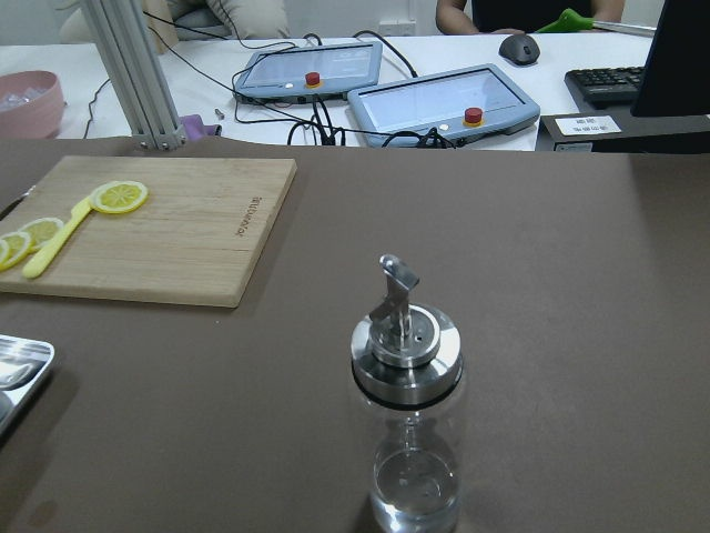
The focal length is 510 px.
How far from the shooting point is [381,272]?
0.506 meters

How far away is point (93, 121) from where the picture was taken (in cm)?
105.7

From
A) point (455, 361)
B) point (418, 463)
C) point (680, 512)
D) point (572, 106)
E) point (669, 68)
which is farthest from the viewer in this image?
point (572, 106)

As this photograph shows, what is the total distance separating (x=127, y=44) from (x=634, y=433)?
66.6 cm

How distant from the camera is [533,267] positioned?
0.494 metres

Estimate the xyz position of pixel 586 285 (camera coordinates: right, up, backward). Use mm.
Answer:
(211, -19, -470)

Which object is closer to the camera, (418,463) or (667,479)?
(418,463)

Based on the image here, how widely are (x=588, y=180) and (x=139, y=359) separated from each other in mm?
509

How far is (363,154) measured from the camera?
2.194ft

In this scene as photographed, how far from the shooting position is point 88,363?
45.5cm

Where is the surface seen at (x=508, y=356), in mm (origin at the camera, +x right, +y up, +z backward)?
(125, -76, -421)

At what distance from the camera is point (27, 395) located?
41.4cm

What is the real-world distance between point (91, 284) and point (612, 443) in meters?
0.478

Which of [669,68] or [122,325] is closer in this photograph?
[122,325]

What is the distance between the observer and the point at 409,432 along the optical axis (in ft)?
0.805

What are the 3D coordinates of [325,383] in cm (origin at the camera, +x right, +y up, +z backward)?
(-2.5, -9.7, -41.8)

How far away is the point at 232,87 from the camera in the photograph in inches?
44.06

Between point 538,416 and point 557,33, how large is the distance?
1066mm

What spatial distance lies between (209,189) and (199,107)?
1.733 feet

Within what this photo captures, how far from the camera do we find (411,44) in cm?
119.6

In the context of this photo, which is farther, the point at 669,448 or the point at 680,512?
the point at 669,448

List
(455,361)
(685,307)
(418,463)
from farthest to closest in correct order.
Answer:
(685,307), (418,463), (455,361)

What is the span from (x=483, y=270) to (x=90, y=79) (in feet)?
3.767
